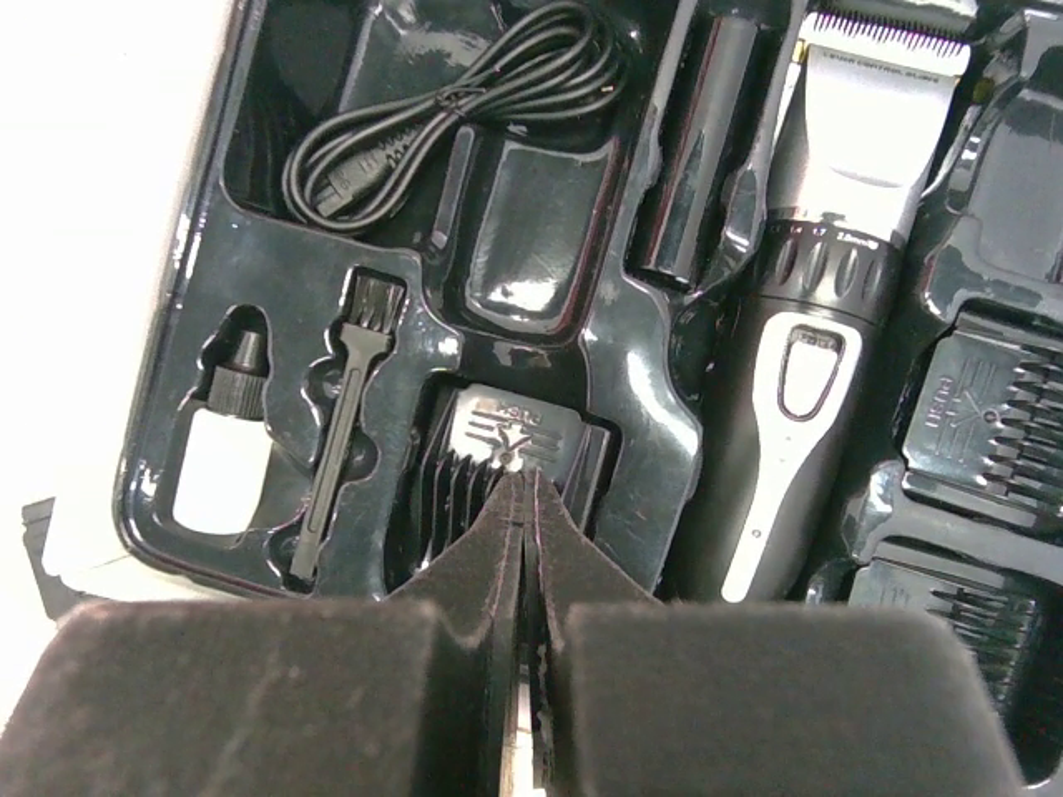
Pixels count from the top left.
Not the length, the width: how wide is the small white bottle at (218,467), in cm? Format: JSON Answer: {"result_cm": 2.2}
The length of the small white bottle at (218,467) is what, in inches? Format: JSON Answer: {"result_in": 2.1}
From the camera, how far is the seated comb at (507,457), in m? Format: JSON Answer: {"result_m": 0.168}
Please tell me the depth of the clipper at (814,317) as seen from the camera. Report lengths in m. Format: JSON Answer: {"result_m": 0.159}
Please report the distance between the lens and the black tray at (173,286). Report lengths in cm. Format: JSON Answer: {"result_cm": 16.5}
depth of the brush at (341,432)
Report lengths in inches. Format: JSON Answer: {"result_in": 6.6}
